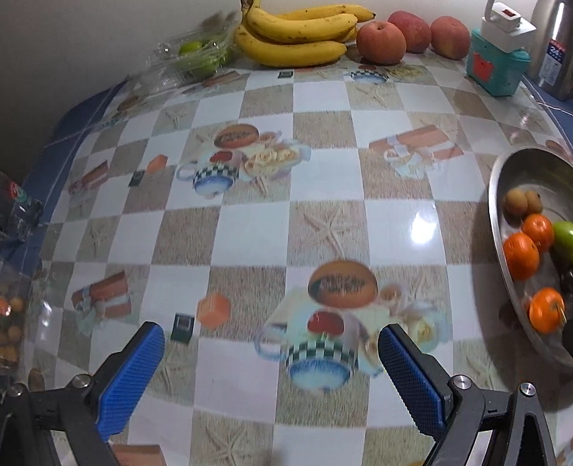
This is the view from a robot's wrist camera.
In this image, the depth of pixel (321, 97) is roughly 298 millimeters.
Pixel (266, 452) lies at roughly 149 millimeters from the camera.
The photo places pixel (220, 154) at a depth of 283 millimeters.
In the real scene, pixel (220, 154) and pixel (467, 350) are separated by 302 millimeters, point to point.
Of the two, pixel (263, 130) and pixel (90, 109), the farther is pixel (90, 109).
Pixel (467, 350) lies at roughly 158 millimeters from the camera.
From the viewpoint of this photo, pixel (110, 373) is 64 millimeters away.
